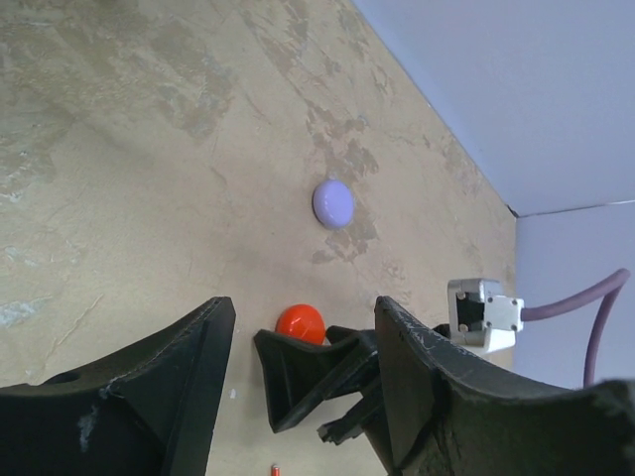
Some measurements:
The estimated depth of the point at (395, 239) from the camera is 19.4 inches.
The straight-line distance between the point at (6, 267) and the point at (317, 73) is 13.0 inches.
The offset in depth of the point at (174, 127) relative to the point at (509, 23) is -8.2 inches.
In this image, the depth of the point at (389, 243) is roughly 18.9 inches.
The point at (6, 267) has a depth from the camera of 8.2 inches.
